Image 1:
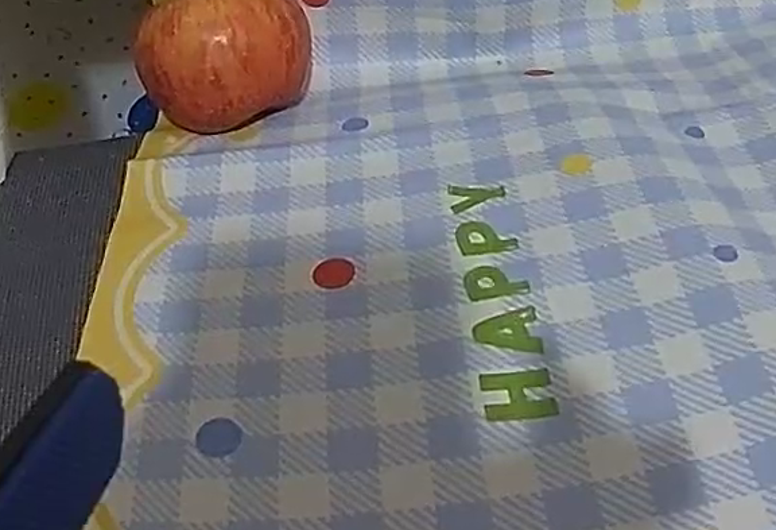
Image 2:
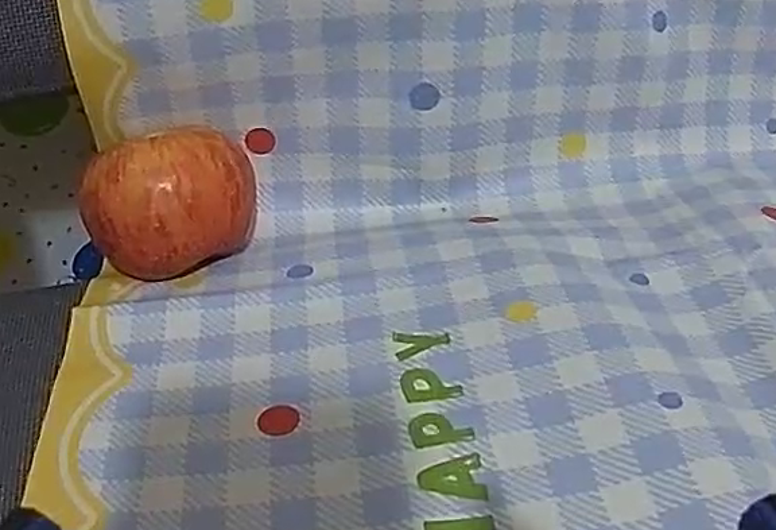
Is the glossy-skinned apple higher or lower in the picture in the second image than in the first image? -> lower
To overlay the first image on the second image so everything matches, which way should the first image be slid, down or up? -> down
